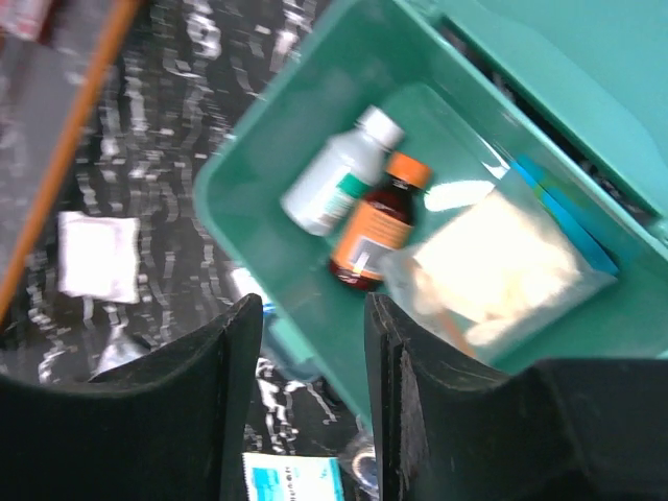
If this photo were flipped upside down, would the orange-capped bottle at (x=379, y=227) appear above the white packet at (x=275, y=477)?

no

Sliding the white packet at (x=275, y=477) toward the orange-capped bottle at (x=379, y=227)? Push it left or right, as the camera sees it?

right

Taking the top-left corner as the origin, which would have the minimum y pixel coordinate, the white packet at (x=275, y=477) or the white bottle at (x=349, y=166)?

the white bottle

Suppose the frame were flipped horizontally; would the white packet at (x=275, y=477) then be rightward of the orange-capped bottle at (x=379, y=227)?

yes

